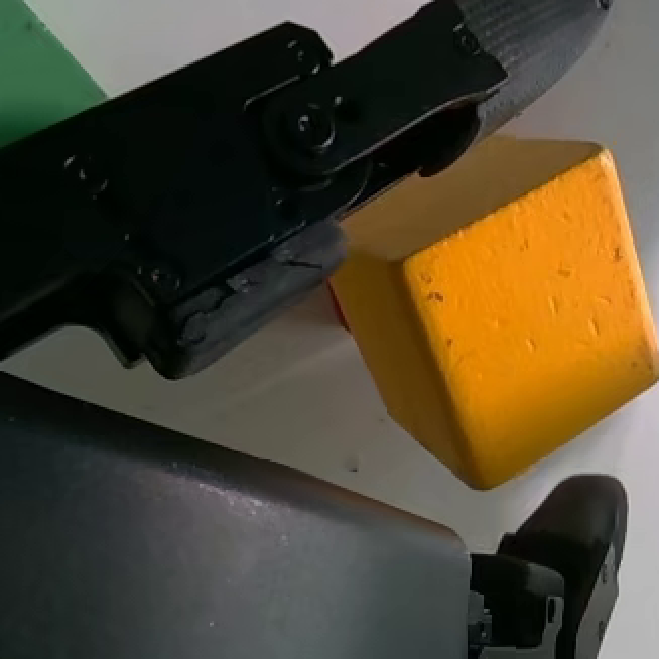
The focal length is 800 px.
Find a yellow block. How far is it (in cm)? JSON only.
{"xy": [492, 297], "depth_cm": 13.5}
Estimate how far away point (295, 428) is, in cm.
23.6
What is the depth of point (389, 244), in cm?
13.4
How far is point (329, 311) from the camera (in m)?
0.229
